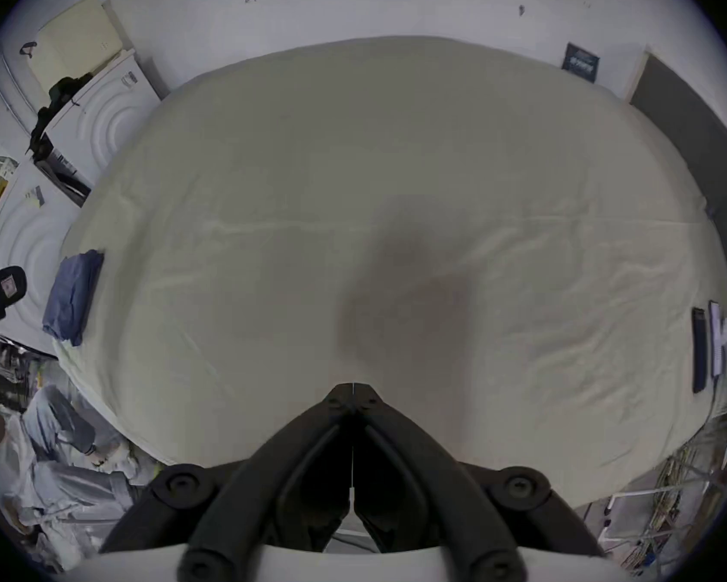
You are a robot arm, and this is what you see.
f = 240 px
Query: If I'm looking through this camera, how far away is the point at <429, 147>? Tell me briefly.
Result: Measured from the camera, the point at <429, 147> is 27.1cm away.
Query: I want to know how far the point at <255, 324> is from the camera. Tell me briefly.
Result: The range from the camera to the point at <255, 324> is 21.8cm.
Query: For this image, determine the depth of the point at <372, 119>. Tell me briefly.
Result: The depth of the point at <372, 119> is 30.2cm.
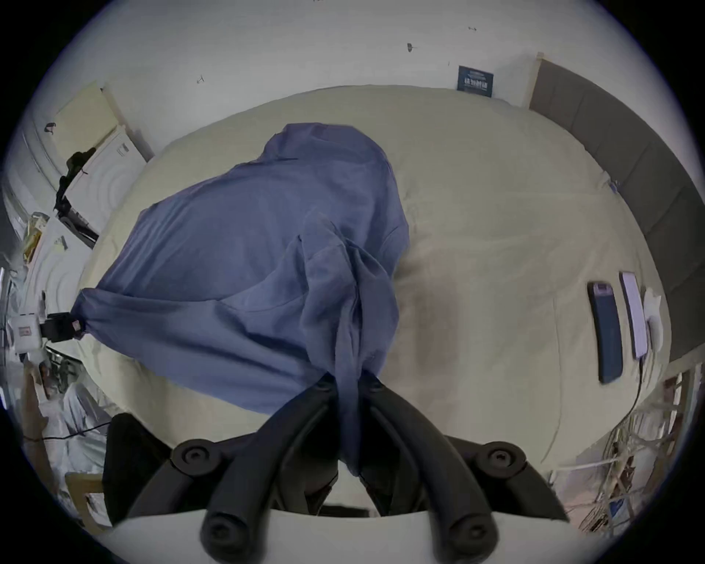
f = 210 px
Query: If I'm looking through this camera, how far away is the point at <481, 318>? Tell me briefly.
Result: Measured from the camera, the point at <481, 318> is 18.2cm away.
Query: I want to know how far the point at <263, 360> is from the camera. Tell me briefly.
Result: The range from the camera to the point at <263, 360> is 18.5cm.
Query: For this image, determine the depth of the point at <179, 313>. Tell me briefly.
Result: The depth of the point at <179, 313> is 21.1cm.
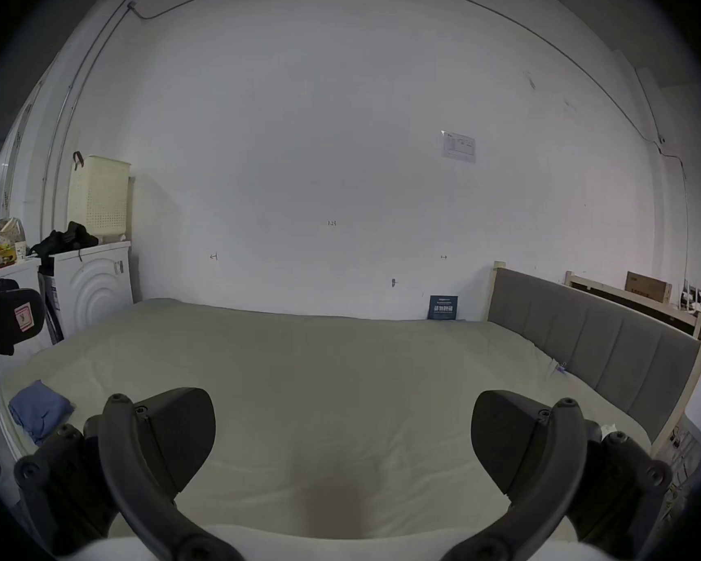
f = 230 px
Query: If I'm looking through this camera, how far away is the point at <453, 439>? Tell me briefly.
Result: Measured from the camera, the point at <453, 439> is 40.6cm away.
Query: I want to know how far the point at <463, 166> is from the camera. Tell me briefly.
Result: The range from the camera to the point at <463, 166> is 109.8cm.
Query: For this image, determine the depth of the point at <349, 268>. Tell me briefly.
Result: The depth of the point at <349, 268> is 118.2cm.
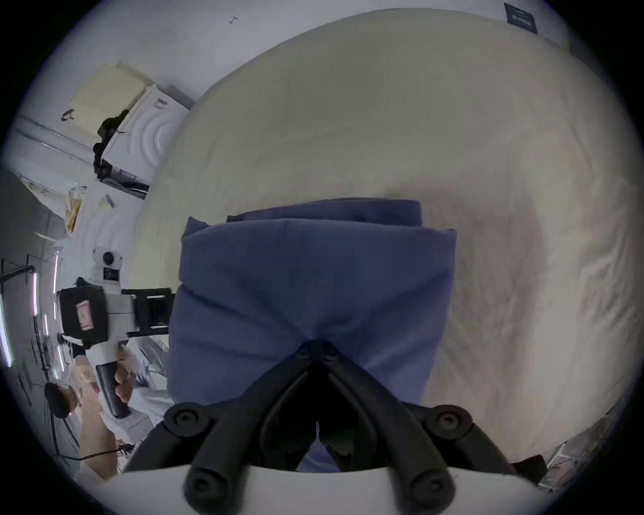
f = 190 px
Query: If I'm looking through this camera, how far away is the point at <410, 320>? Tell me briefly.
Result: Measured from the camera, the point at <410, 320> is 10.1cm away.
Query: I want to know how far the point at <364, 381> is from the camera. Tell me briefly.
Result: The range from the camera to the point at <364, 381> is 6.4cm.
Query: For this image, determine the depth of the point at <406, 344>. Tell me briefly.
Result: The depth of the point at <406, 344> is 9.8cm.
